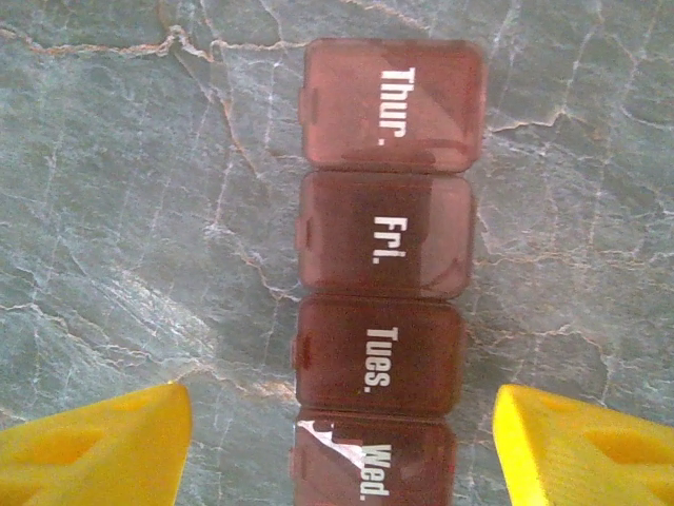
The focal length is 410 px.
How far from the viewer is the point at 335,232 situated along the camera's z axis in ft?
0.31

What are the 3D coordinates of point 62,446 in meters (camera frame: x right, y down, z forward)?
(-0.048, 0.034, 0.071)

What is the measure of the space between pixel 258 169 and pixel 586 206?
0.298 feet

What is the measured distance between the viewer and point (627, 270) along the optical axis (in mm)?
113

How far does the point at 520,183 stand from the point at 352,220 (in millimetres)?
51

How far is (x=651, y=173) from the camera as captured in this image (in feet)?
0.36

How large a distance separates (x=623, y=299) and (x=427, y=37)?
0.09 meters

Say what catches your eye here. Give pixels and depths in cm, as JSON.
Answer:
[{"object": "dark red-brown pill organizer", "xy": [384, 253], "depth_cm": 9.4}]

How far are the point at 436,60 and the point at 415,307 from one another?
55mm

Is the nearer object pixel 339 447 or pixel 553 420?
pixel 553 420

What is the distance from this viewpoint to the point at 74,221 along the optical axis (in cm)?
12.1

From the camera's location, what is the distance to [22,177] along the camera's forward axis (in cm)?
12.0

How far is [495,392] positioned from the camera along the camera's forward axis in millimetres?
119

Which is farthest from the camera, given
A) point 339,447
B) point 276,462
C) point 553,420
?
point 276,462

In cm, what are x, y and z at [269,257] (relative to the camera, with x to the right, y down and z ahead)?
(-2.1, 0.2, 11.8)

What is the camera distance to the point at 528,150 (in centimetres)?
11.1

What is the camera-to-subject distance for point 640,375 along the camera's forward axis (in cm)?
11.6

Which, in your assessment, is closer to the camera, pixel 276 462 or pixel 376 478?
pixel 376 478
